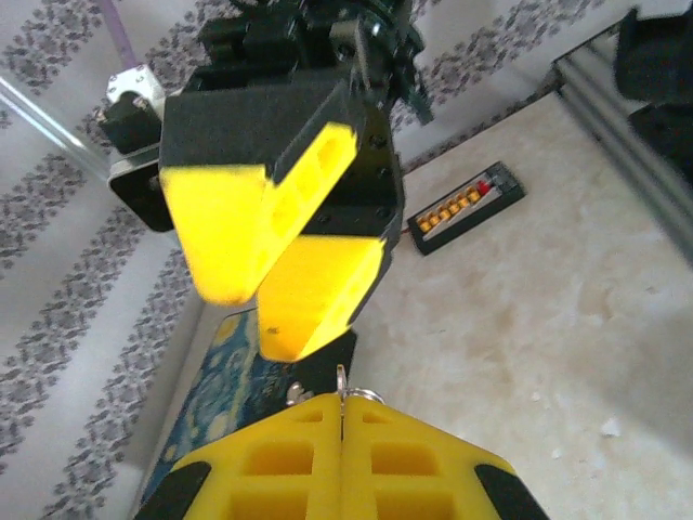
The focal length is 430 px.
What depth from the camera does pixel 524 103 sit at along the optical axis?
676 mm

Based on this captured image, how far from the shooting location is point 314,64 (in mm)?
147

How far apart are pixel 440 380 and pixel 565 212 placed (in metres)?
0.22

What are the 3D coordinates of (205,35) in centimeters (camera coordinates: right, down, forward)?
(-4.7, -8.0, 14.8)

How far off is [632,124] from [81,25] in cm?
75.3

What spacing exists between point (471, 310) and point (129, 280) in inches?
23.78

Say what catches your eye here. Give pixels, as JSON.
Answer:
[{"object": "key", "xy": [341, 379]}]

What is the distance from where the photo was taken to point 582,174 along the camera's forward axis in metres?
0.47

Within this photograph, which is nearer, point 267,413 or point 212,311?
point 267,413

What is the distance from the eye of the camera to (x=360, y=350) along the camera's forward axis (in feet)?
1.67

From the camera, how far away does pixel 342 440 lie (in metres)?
0.07

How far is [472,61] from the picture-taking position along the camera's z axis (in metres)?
0.64

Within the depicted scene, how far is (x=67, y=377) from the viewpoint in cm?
60.9

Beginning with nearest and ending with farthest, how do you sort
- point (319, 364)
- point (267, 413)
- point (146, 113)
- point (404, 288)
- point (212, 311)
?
1. point (146, 113)
2. point (267, 413)
3. point (319, 364)
4. point (404, 288)
5. point (212, 311)

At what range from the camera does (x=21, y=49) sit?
0.66 meters

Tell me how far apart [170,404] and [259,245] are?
0.70 metres

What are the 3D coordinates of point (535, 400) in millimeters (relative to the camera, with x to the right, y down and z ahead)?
(162, 113, 348)

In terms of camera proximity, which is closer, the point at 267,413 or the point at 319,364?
the point at 267,413
